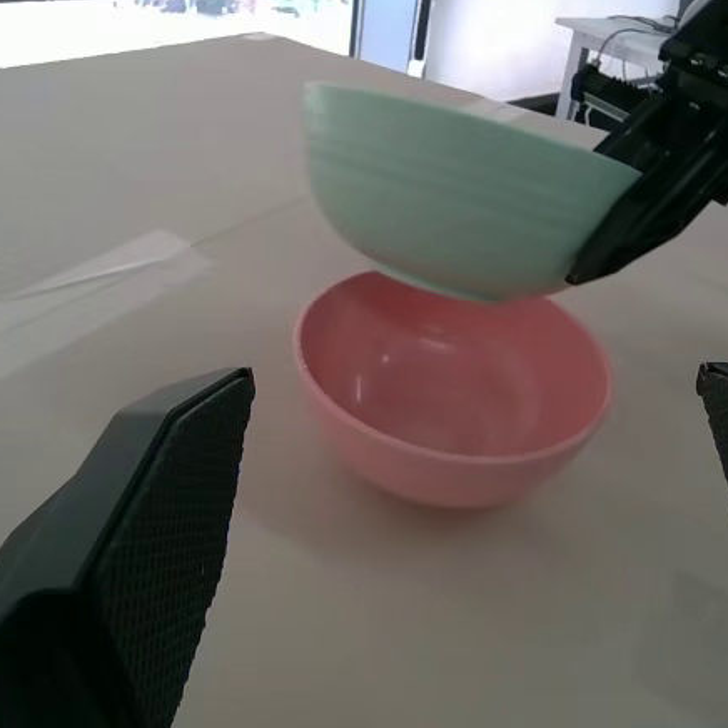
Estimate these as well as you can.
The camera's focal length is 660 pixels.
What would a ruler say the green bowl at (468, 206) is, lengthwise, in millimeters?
93 mm
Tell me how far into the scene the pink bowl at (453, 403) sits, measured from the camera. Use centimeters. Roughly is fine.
32 cm
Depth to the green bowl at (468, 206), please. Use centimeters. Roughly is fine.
20 cm
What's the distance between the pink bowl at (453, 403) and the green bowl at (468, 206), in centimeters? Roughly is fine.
14 cm
